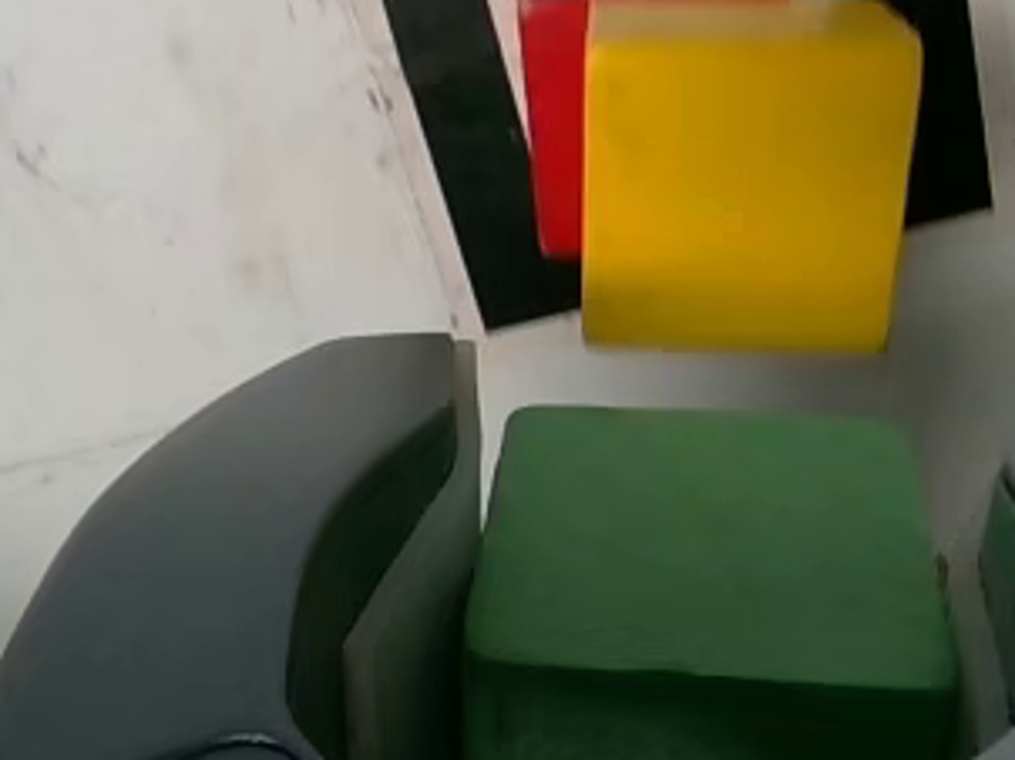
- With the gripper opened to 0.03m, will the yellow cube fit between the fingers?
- no
